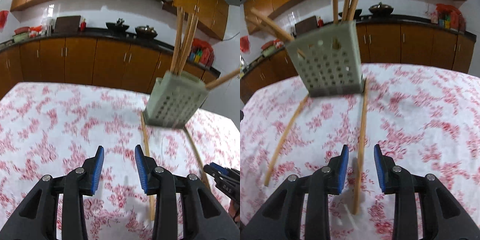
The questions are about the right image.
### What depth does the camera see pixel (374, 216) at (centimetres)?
9.4

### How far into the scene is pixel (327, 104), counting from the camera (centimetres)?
22.7

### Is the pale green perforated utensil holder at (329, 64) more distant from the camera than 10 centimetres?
yes

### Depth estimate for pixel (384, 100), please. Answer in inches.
8.3

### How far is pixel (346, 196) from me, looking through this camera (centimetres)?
11.5

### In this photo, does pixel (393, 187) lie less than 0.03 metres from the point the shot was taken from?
no

